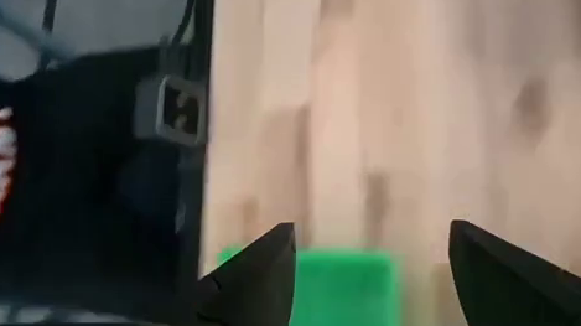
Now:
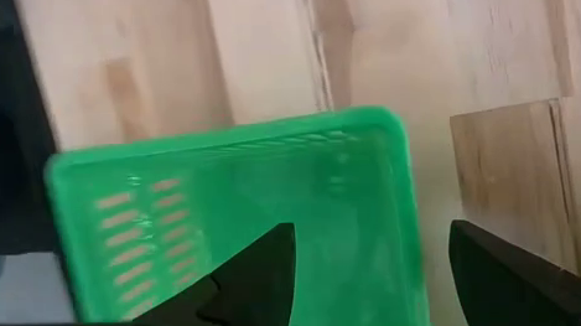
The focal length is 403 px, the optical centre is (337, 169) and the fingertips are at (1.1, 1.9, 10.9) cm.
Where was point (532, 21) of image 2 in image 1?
[477, 210]
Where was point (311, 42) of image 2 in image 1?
[362, 210]
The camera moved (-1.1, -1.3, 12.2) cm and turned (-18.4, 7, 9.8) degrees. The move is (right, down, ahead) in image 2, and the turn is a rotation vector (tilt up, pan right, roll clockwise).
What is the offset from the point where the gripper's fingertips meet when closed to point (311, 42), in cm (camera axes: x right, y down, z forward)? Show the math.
In image 1: (362, 210)
Lens distortion: small
Corrected for the turn = (362, 210) rotated by (18.4, -7, -9.8) degrees = (308, 79)
Disparity in y = 79 - 42 = 37 px
Pixels from centre = 79 - 169 = -90 px
Depth = (focal length · move down - pixels from centre · move ahead) / disparity = (403 · (-1.3) - (-90) · 12.2) / 37 = (-523.9 - (-1098)) / 37 = 574.1 / 37 = 15.5 cm
Right of the camera = (x - centre x) · depth / focal length = (311 - 337) · 15.5 / 403 = -1.0 cm
Down from the camera = (y - centre y) · depth / focal length = (42 - 169) · 15.5 / 403 = -4.9 cm
Offset = (right, down, depth) - fingertips = (-1.0, -4.9, 15.5) - (1.1, 1.9, 10.9) = (-2.1, -6.8, 4.6) cm
Between the fingers? no
